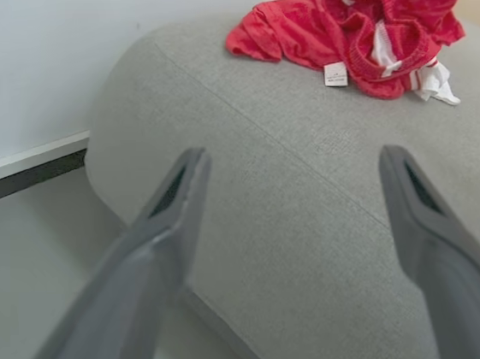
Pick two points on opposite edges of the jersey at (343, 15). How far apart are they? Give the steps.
Physical size ≈ 25.5 cm
Opposite edges: (253, 8), (462, 25)
Apparent size = √((462 − 253)² + (25 − 8)²) = 210 px
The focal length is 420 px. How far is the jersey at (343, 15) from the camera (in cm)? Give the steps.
Distance = focal length × physical size ÷ apparent size = 420 × 25.5 ÷ 210 = 51.0 cm
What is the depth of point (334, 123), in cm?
43.7
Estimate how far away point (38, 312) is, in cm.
50.8
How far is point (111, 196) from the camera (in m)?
0.531
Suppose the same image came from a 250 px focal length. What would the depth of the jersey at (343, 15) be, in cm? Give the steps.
Distance = focal length × physical size ÷ apparent size = 250 × 25.5 ÷ 210 = 30.4 cm
